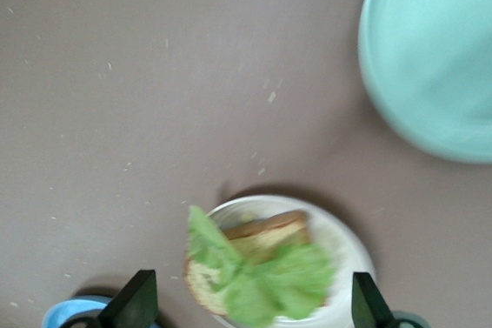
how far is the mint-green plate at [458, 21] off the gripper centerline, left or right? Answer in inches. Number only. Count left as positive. -5.8
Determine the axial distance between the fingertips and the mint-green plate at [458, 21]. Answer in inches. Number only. 4.1
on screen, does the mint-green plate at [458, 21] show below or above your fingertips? above
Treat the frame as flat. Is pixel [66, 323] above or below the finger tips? below
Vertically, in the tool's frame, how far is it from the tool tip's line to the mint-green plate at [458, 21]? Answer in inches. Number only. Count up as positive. 5.9
